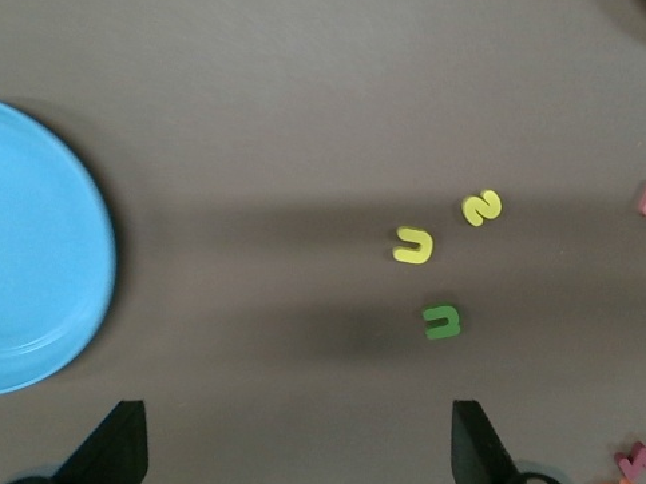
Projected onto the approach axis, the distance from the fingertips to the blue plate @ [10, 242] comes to 17 centimetres.
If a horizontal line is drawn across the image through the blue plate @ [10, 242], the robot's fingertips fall below it.
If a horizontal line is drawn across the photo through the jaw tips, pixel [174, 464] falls below it.
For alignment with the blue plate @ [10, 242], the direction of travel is left.
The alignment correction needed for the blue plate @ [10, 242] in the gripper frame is 20 centimetres left and 3 centimetres up.
